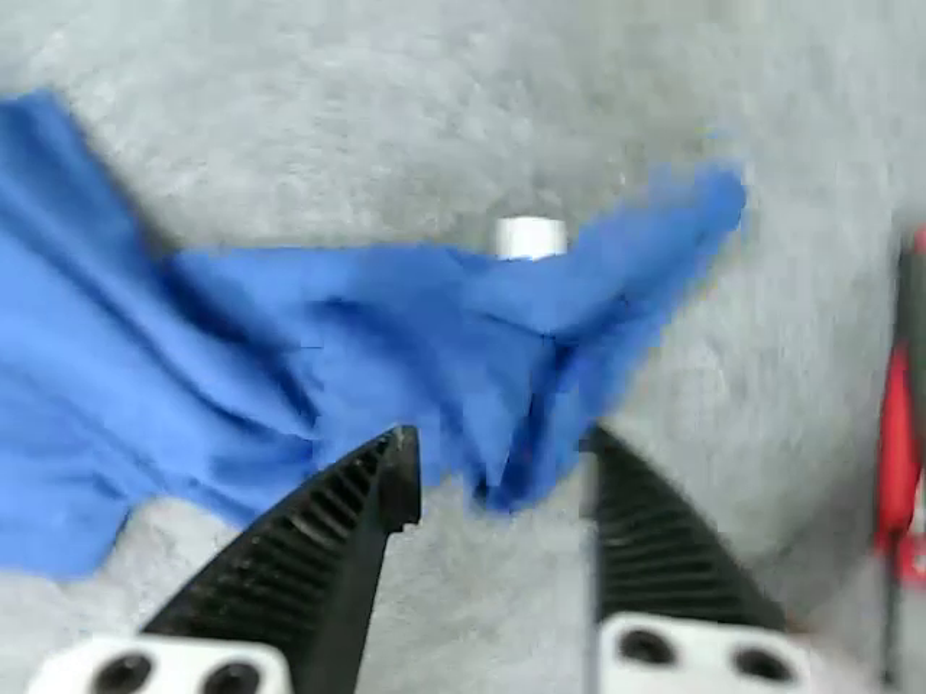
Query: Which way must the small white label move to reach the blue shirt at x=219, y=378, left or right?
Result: Left
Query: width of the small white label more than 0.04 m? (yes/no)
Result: No
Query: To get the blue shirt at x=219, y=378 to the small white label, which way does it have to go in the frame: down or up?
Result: Up
